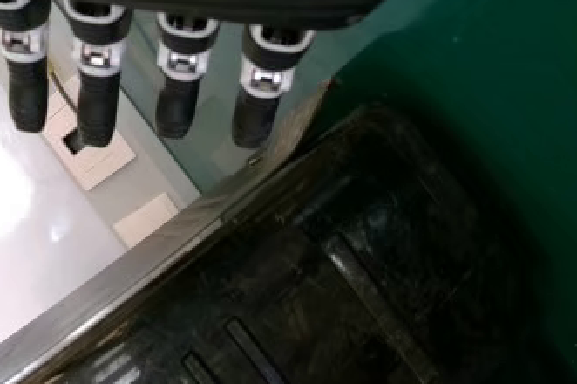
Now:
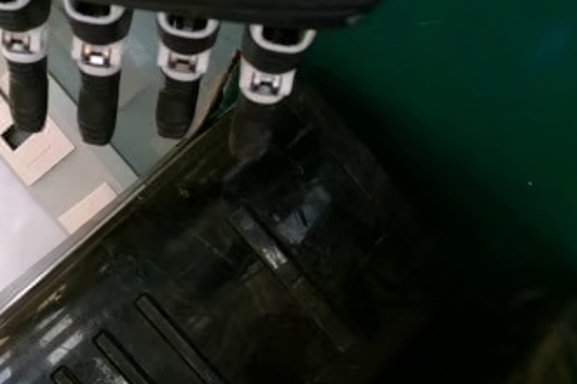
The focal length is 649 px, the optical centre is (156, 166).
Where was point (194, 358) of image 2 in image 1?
[279, 383]
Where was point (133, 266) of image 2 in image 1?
[225, 288]
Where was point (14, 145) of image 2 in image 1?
[74, 150]
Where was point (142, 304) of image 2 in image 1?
[232, 327]
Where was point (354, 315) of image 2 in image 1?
[437, 348]
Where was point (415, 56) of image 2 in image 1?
[518, 97]
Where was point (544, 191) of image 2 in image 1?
out of view
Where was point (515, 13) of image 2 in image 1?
out of view
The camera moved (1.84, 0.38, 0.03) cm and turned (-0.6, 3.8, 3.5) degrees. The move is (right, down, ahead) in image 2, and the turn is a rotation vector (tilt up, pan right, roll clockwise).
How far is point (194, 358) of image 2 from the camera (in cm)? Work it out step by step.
Same point in image 1: (279, 383)
Lens distortion: too large to triangulate
Estimated depth ≈ 20.4 cm
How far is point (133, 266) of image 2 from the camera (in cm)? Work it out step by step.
Same point in image 1: (225, 288)
Lens distortion: small
Corrected for the turn = (225, 288) rotated by (0.6, -3.8, -3.5) degrees = (189, 277)
Parallax in x = 189 - 133 = 56 px
Pixels from centre = 189 - 156 = 33 px
Depth = (focal length · move right - pixels from centre · move ahead) / parallax = (649 · 1.84 - 33 · 0.03) / 56 = (1194.16 - 0.99) / 56 = 1193.17 / 56 = 21.3 cm
